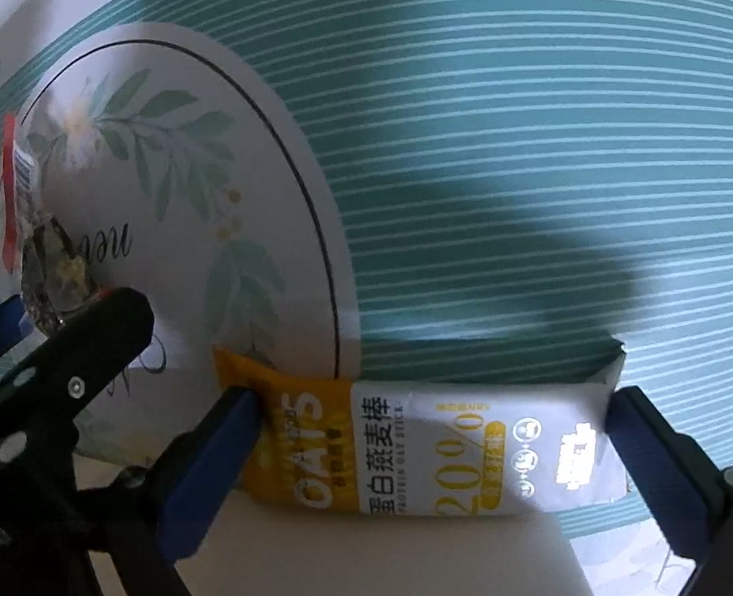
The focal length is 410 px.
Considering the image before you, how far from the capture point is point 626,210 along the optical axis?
0.095m

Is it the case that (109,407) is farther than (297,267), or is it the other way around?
(109,407)

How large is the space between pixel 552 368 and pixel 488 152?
0.214 ft

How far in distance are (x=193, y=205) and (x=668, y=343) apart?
0.155m

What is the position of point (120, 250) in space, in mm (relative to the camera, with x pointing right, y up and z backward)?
(-90, 15, -128)

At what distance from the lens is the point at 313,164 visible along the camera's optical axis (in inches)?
4.21

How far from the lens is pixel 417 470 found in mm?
108

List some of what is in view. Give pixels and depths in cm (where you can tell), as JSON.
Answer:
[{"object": "plain white sheet", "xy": [367, 586]}, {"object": "oat bar", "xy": [434, 452], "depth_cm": 10.6}]

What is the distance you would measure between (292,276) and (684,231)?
0.117m

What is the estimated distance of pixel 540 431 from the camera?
3.93 inches

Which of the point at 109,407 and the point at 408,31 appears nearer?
the point at 408,31

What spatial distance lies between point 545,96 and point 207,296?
11.5cm

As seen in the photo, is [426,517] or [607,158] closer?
[607,158]

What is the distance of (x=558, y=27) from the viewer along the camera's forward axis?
0.274ft

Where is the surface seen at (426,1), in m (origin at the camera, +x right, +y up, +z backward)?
(0.013, 0.079, -0.088)

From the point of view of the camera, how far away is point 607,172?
3.66 inches

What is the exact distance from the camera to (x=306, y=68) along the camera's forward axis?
0.326 feet

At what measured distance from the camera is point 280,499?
11.9 centimetres
